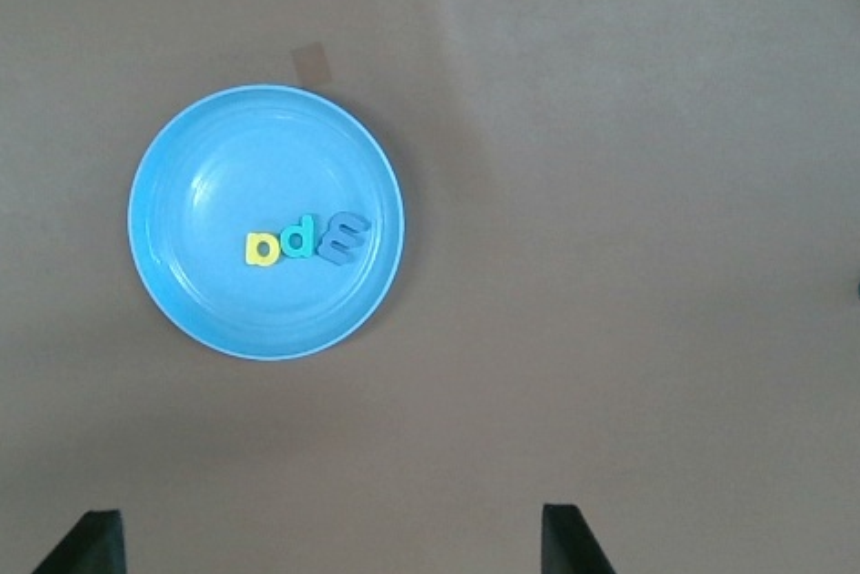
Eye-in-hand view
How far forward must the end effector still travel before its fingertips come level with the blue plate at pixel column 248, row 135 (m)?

0.363 metres

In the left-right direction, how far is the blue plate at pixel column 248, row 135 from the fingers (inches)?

left: 3.4 inches

